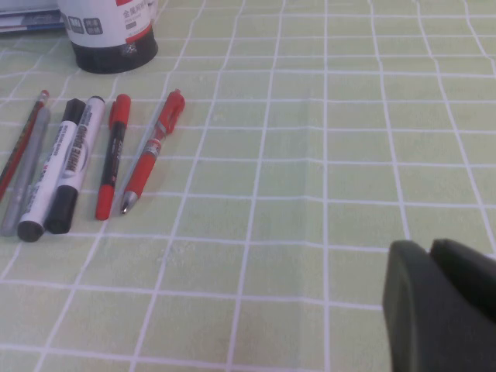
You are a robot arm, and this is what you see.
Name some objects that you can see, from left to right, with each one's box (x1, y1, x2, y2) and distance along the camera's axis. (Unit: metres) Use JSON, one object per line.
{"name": "gray pen", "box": [0, 107, 50, 236], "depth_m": 0.312}
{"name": "red pencil", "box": [0, 90, 50, 202], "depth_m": 0.383}
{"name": "book", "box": [0, 9, 64, 33], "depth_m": 0.514}
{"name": "white black marker", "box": [17, 99, 85, 242], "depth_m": 0.295}
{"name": "white black marker", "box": [44, 96, 105, 234], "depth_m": 0.297}
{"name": "white black bottle", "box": [58, 0, 158, 74], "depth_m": 0.431}
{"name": "red retractable pen", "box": [95, 95, 131, 221], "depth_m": 0.386}
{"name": "red retractable pen", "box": [121, 90, 185, 214], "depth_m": 0.368}

